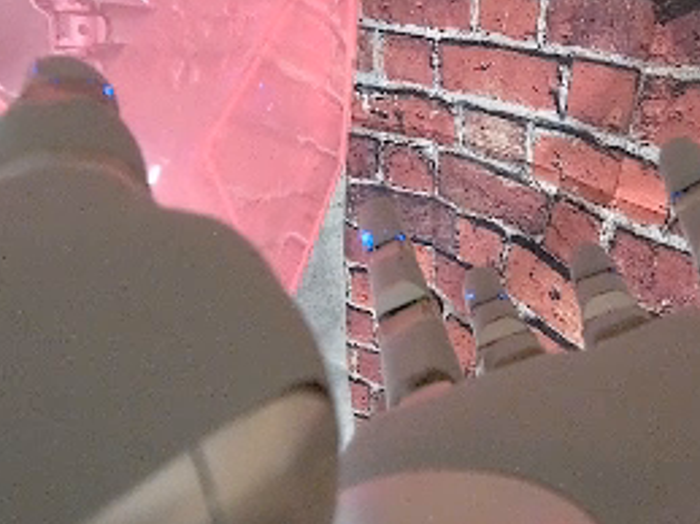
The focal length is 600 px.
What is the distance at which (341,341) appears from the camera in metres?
1.081

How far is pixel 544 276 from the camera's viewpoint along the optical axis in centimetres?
66.1

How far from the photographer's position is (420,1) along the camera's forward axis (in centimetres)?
72.9

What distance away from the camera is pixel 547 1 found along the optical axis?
589mm

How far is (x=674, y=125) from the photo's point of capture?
49.9 centimetres

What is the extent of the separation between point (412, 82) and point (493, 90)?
5.51 inches

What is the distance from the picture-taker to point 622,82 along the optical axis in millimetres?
539

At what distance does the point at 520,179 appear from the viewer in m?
0.677

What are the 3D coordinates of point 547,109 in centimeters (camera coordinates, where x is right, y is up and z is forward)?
(21.7, 15.4, 62.4)

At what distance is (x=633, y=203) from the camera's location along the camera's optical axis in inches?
21.43

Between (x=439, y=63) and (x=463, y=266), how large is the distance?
9.73 inches

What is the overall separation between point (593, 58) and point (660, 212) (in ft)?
0.521

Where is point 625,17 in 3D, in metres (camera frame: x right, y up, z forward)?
(0.262, 0.214, 0.523)

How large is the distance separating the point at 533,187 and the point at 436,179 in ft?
0.539

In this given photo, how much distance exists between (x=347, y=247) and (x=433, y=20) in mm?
390

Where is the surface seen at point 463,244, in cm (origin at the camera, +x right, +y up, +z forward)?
(15.4, 2.3, 78.8)

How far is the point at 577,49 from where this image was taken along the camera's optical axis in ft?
1.887
